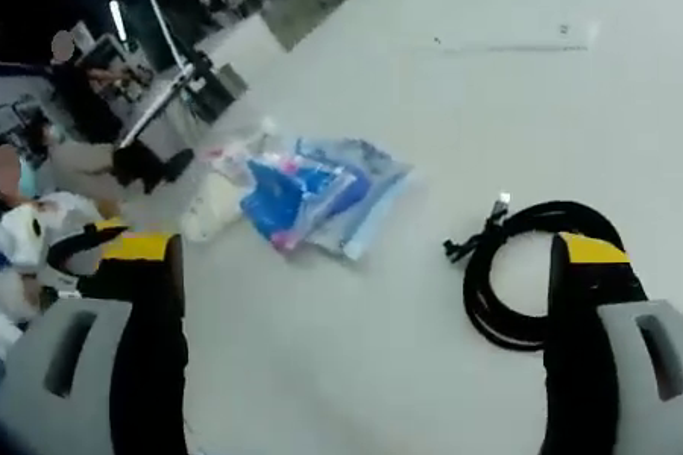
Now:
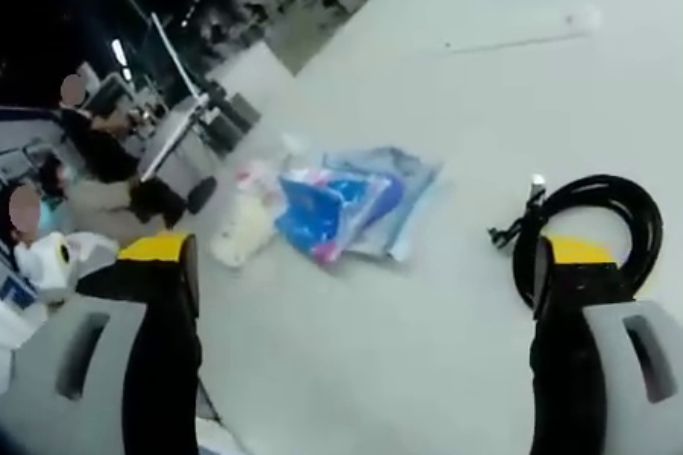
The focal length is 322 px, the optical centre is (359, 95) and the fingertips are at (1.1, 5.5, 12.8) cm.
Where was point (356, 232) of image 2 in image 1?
[316, 224]
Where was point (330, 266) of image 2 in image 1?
[289, 254]
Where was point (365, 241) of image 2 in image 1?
[324, 234]
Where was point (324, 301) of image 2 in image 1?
[282, 287]
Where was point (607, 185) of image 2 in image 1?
[564, 212]
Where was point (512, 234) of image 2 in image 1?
[467, 249]
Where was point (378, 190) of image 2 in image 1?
[343, 184]
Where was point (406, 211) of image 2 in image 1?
[366, 209]
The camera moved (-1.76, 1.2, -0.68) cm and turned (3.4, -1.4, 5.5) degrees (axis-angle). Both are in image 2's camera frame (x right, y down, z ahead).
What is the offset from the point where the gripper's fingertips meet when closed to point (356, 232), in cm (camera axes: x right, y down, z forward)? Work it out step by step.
In image 1: (316, 224)
Lens distortion: too large to triangulate
Estimated depth ≈ 28.6 cm
Right of the camera ≈ -0.3 cm
Down from the camera ≈ 13.1 cm
From the fingertips = (right, down, depth) - fingertips = (-0.3, 13.1, 28.6) - (1.1, 5.5, 12.8) = (-1.4, 7.6, 15.8) cm
If I closed now, would that point be between the fingertips? no
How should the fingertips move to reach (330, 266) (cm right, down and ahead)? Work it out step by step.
In image 1: (289, 254)
Lens distortion: too large to triangulate
Estimated depth ≈ 29.6 cm
Right of the camera ≈ -3.0 cm
Down from the camera ≈ 17.6 cm
From the fingertips = (right, down, depth) - fingertips = (-3.0, 17.6, 29.6) - (1.1, 5.5, 12.8) = (-4.1, 12.1, 16.8) cm
If I closed now, would that point be between the fingertips? no
